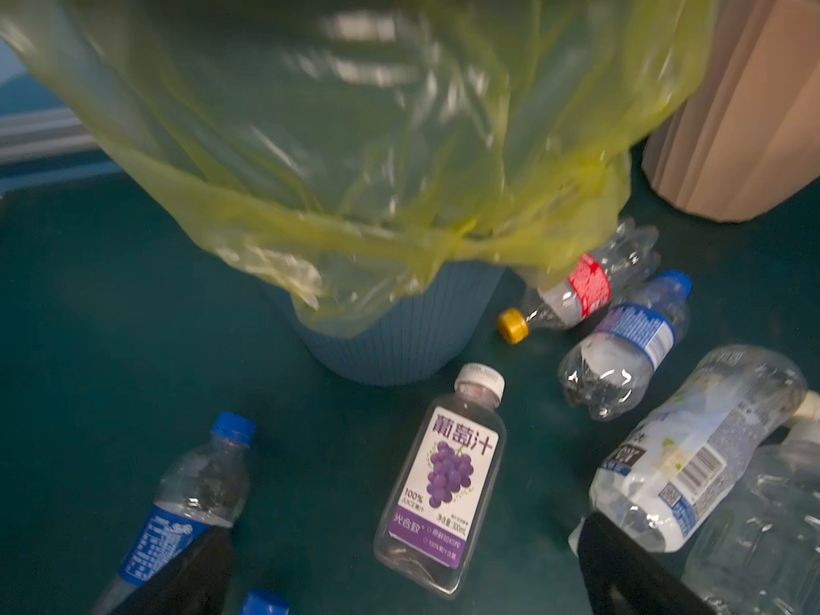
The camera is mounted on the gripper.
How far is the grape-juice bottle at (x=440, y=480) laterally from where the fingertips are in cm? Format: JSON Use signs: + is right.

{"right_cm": 3.2}

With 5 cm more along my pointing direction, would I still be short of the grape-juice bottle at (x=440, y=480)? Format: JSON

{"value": true}

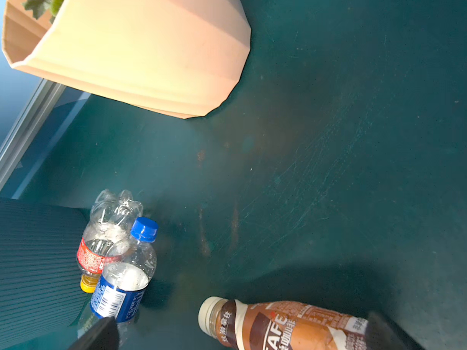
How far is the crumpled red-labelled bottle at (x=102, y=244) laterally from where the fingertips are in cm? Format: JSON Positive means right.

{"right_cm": -16.5}

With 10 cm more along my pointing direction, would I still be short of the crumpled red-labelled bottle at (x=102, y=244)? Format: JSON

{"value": true}

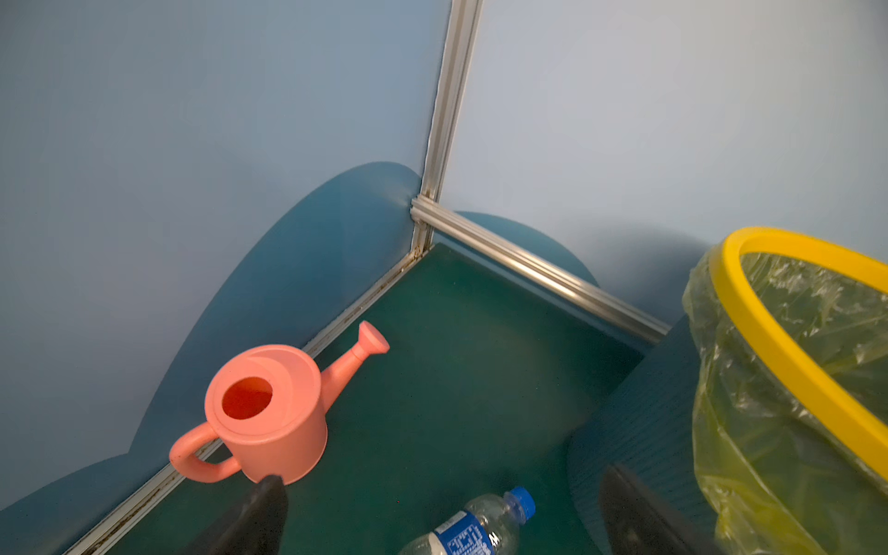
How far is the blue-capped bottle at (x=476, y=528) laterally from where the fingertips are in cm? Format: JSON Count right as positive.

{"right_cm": 3.9}

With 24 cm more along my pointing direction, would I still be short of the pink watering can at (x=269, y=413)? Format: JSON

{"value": false}

